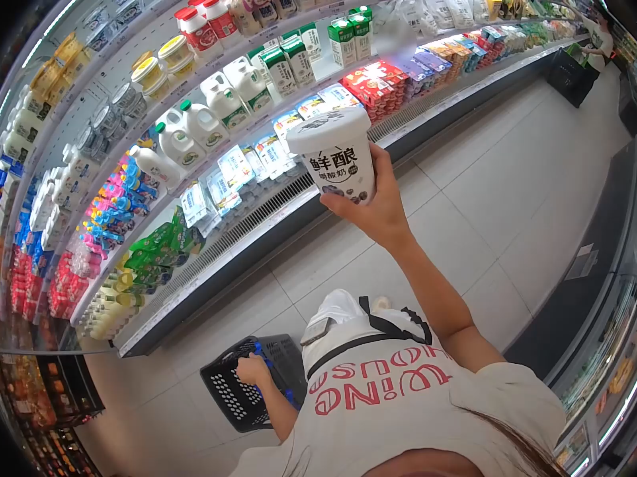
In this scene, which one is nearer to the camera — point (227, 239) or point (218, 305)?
point (227, 239)

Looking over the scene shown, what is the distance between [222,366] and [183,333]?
23.95 inches

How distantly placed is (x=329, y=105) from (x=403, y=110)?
1.386 feet

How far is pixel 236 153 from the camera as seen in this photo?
1.030 m

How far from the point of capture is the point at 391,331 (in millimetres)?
421

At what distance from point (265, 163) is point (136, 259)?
874 mm

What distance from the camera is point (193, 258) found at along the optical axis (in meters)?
1.170

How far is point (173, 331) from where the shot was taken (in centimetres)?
145.9

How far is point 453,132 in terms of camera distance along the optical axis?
134.7cm

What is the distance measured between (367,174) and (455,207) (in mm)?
1481

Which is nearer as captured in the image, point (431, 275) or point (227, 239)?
point (431, 275)

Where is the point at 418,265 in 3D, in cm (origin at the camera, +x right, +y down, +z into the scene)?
(13.6, 3.7, 31.3)

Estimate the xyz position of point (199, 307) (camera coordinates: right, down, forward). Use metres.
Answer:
(-0.747, 0.424, 1.359)

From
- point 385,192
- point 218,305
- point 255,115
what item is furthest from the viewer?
point 218,305

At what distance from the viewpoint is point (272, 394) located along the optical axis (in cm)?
50.0

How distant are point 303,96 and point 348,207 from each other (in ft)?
2.792

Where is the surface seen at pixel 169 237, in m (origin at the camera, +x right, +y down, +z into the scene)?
(-0.716, -0.004, 1.015)

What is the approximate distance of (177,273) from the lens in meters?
1.171

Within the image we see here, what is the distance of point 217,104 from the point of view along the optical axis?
69.5 cm

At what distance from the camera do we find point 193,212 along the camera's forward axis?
100.8cm

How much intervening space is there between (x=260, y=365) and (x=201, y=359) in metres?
1.335

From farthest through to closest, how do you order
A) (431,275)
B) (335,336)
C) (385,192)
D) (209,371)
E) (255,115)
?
(209,371) → (255,115) → (335,336) → (431,275) → (385,192)
